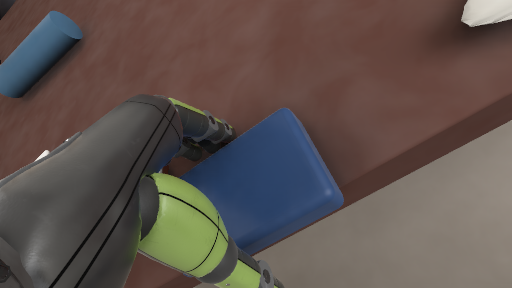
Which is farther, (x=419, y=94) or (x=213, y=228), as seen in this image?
(x=419, y=94)

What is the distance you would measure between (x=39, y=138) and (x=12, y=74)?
159 millimetres

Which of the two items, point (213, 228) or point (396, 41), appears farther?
point (396, 41)

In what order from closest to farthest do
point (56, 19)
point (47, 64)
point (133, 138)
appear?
point (133, 138) < point (56, 19) < point (47, 64)

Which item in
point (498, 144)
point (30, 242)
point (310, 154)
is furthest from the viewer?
point (498, 144)

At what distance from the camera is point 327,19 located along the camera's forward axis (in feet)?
0.740

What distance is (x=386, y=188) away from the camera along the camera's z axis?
2.942 feet

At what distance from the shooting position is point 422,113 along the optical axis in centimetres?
16.3

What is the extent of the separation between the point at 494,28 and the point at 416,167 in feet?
0.305

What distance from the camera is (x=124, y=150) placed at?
0.093 m

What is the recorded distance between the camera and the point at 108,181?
8.0 cm

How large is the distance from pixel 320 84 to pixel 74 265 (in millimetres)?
183

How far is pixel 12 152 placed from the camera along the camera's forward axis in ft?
1.537

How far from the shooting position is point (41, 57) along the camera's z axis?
1.579 feet

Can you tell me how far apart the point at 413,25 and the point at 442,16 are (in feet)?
0.054

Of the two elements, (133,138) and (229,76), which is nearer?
(133,138)

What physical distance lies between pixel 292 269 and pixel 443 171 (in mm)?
575

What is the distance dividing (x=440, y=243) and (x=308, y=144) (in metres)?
0.831

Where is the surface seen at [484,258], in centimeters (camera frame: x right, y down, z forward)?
(59.5, 29.8, 72.0)

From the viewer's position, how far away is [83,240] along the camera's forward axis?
67mm

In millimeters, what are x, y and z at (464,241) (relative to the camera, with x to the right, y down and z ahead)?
(567, 265, 752)

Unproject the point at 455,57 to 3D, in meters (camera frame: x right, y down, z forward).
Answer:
(0.119, -0.052, 0.165)

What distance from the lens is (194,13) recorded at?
1.096 feet
